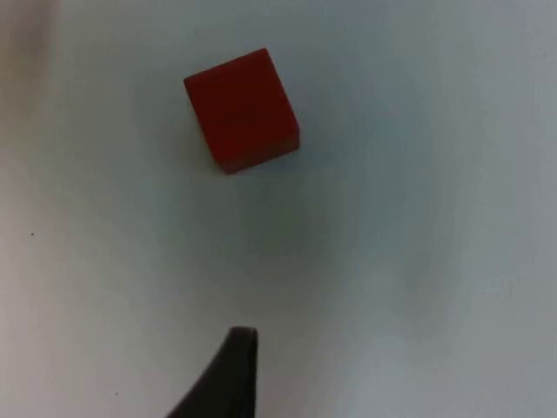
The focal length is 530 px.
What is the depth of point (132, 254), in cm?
32.7
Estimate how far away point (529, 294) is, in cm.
30.7
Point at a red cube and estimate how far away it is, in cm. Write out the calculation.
Position in the image: (242, 108)
Opposite edges: (225, 63), (263, 161)
Size in the image = sqrt((263 - 225)^2 + (161 - 63)^2) = 105 px
Actual size ≈ 5.7 cm
Distance from the camera = focal length * actual size / size in the image = 530 * 5.7 / 105 = 28.8 cm
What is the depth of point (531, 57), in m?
0.318
